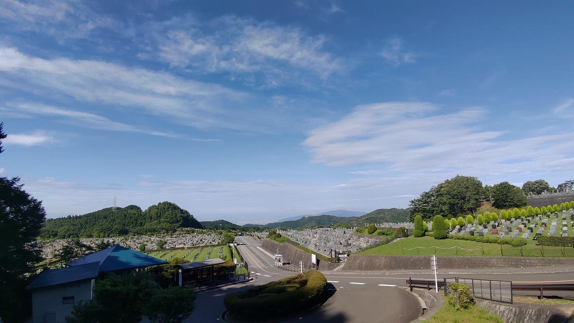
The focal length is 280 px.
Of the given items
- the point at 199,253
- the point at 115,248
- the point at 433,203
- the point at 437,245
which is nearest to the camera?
the point at 115,248

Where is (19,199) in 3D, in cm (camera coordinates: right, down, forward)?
(-1837, 263, 1938)

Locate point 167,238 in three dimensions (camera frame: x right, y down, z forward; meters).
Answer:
(-32.16, 20.62, 75.75)

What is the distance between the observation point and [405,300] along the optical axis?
15.7 metres

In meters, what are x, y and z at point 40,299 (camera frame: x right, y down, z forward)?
(-11.85, 6.64, 13.56)

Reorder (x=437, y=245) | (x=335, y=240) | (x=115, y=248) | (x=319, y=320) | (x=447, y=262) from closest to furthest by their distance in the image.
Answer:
1. (x=319, y=320)
2. (x=115, y=248)
3. (x=447, y=262)
4. (x=437, y=245)
5. (x=335, y=240)

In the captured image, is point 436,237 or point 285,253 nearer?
point 436,237

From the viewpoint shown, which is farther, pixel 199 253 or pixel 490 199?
pixel 490 199

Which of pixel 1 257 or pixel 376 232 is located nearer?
pixel 1 257

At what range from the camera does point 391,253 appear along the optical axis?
2847 cm

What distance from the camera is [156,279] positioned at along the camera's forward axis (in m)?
21.5

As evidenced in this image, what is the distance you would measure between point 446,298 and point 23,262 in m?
23.8

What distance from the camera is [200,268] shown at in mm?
24625

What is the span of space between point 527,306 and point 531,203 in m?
63.8

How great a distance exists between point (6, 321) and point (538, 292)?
24.7m

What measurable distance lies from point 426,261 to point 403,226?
20385mm

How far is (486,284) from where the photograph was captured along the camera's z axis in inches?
561

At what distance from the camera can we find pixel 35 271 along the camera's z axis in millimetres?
18844

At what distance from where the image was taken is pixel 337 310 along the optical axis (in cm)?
1537

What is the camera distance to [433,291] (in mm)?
15883

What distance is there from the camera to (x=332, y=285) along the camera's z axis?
21.7 metres

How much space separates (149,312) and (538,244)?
2668cm

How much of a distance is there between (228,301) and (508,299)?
12976mm
